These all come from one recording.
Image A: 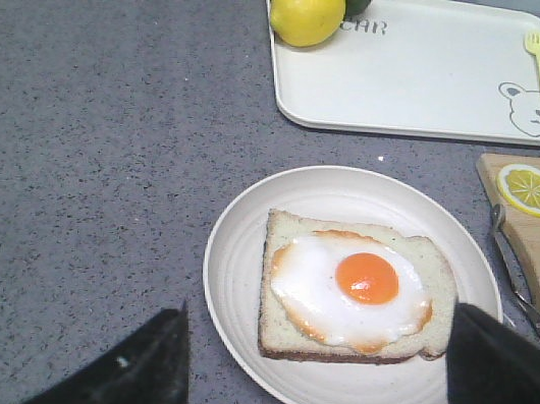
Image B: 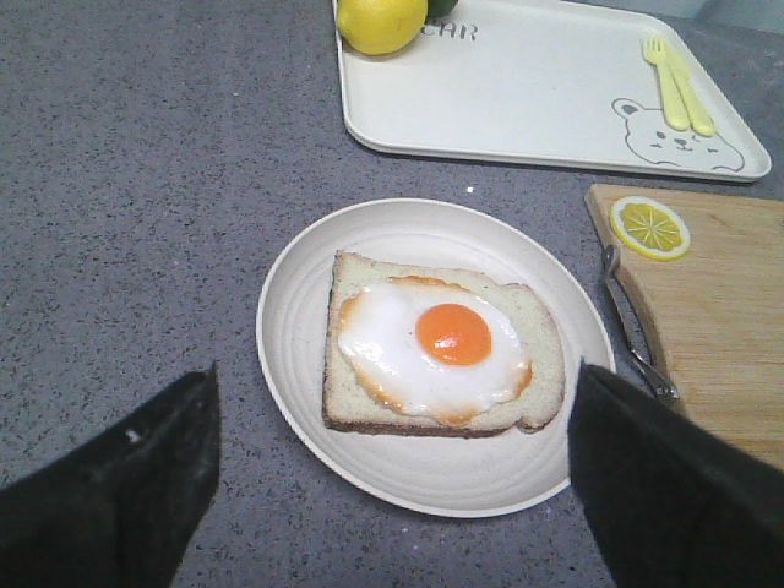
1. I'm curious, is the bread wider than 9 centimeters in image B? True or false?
true
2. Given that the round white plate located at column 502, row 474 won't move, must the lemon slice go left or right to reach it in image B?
left
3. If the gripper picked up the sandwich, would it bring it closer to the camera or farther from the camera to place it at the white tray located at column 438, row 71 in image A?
farther
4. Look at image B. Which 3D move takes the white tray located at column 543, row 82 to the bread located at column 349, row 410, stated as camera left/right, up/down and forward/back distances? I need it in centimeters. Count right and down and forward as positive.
[-15.9, 23.8, -25.8]
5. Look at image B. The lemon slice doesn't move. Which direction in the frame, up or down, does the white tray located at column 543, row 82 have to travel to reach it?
down
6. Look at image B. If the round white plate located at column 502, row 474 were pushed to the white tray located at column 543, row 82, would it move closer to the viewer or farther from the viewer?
farther
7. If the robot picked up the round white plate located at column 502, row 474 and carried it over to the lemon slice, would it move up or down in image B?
up
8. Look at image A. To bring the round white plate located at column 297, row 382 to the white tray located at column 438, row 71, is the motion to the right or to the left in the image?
right
